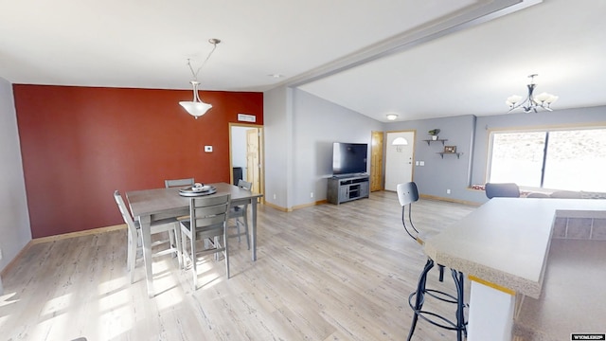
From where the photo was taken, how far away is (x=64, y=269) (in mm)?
2730

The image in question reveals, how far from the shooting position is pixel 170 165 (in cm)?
438

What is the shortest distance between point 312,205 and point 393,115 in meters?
3.19

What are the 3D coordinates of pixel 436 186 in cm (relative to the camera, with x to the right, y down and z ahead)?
(367, 43, 656)

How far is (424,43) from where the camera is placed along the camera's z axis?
2877 mm

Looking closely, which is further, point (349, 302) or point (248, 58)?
point (248, 58)

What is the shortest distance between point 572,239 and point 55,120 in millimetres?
5761

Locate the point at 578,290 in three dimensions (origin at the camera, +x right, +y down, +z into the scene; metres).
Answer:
(1.05, 0.46, 0.90)

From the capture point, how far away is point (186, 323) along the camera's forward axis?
193 centimetres

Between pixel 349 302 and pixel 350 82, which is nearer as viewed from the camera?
pixel 349 302

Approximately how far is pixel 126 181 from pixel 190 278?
2.46m

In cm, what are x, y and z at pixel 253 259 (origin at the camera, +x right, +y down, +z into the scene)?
(-62, 110, 296)

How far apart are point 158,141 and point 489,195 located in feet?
17.7

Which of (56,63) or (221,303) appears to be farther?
(56,63)

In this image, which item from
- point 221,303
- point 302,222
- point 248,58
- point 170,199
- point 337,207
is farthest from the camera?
point 337,207

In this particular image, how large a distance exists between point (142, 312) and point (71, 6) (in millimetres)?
2523

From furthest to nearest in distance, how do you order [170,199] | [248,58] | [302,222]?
1. [302,222]
2. [248,58]
3. [170,199]

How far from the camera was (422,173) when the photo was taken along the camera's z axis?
6812 millimetres

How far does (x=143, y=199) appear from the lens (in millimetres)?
2701

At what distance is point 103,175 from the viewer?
385 centimetres

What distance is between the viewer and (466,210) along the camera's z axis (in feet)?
17.5

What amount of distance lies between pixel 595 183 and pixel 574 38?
3.83 m

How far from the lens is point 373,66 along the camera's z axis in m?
3.79
